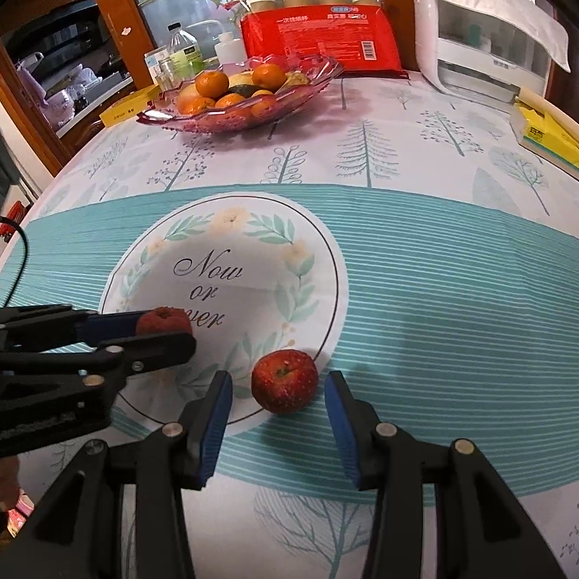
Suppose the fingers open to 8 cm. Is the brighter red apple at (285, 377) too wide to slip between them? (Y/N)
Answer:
N
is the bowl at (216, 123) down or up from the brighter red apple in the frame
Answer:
up
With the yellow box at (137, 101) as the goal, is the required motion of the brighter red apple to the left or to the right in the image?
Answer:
left
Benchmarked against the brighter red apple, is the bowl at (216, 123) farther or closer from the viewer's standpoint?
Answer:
farther
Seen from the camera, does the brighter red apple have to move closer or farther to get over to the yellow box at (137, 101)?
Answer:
farther
